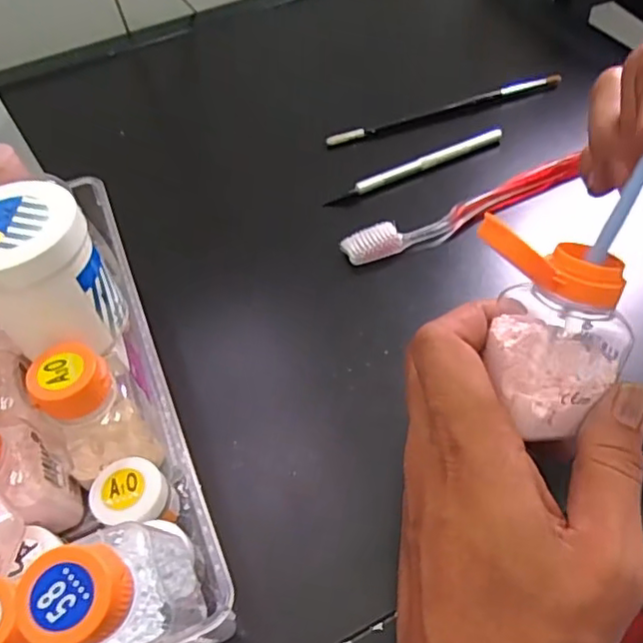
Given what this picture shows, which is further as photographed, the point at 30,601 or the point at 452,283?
the point at 452,283

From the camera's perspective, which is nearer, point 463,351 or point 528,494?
point 528,494

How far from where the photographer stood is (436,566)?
200mm

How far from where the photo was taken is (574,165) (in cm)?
40.4

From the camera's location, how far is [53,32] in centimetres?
60.3

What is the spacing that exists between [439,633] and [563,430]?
0.086 m

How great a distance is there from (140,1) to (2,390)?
42.9 cm

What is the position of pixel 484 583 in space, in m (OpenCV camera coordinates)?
(0.053, 0.085, 0.188)

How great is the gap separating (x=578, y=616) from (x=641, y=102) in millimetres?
169

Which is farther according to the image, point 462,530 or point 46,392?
point 46,392

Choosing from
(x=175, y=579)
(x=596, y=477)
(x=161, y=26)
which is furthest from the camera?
(x=161, y=26)

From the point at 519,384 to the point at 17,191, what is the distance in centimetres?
22.2

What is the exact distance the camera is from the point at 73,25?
599 millimetres

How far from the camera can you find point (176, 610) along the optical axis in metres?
0.236

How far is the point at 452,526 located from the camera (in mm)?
198

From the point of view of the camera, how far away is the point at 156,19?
0.598 m

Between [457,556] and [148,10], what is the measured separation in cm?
57.3

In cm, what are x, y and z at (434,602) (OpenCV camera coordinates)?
(3.8, 9.5, 19.7)

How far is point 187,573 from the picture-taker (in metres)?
0.242

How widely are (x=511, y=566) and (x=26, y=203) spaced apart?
0.235 metres

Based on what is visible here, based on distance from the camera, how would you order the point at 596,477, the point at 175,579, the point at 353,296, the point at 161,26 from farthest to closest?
the point at 161,26
the point at 353,296
the point at 175,579
the point at 596,477

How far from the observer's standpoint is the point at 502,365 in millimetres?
225

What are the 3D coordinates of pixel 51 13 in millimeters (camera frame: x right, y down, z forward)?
(-243, -278, 590)
